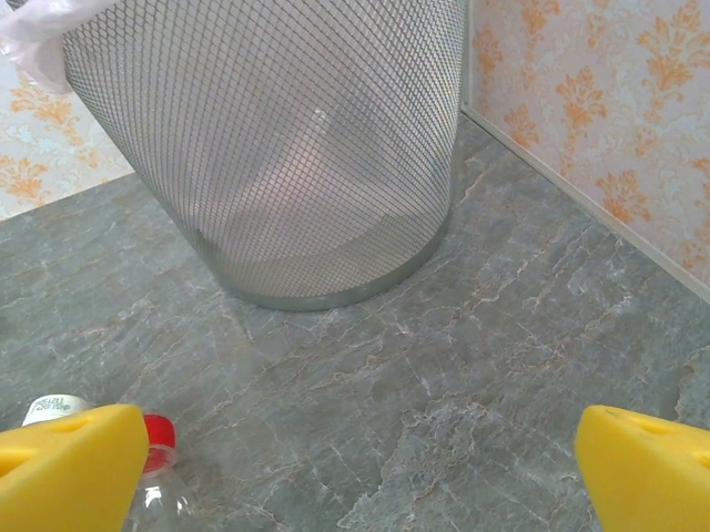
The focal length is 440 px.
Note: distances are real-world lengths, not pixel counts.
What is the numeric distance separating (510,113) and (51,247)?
486 millimetres

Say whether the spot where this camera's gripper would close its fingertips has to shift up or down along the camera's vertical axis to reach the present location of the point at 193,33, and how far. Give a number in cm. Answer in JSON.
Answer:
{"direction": "up", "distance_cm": 11.9}

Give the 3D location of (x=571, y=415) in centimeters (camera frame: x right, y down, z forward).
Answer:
(11.2, 8.1, 22.8)

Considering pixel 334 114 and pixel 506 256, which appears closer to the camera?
pixel 334 114

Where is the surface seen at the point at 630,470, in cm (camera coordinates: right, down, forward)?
(4.8, 3.7, 7.7)

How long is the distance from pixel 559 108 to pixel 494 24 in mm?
119

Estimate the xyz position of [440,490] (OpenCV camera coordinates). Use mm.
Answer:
(40, 113, 214)

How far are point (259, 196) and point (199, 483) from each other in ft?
0.527

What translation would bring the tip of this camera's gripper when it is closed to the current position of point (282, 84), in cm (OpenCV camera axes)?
(-3.3, -10.9, 8.7)

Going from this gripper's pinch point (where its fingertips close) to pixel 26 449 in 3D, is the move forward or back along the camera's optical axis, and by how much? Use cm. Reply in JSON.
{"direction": "back", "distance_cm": 2.3}

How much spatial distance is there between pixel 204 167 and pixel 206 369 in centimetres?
14.1

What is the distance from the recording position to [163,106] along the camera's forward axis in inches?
7.33

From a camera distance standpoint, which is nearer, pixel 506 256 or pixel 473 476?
pixel 473 476

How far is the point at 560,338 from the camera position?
258 mm

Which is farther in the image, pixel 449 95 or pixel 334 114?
pixel 449 95

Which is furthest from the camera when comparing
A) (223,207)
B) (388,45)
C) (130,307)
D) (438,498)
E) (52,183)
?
(52,183)

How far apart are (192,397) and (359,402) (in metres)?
0.109

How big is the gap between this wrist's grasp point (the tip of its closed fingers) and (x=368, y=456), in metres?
0.154

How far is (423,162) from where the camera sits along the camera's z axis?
25.4cm

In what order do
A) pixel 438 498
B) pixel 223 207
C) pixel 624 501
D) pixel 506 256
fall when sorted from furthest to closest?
1. pixel 506 256
2. pixel 223 207
3. pixel 438 498
4. pixel 624 501

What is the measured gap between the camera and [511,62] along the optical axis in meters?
0.437

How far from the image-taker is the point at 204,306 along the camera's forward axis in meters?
0.325

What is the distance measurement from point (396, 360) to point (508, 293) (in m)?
0.088

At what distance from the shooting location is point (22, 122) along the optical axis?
416 millimetres

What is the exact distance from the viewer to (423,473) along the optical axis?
0.724ft

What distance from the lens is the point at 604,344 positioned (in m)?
0.251

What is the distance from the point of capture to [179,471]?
243mm
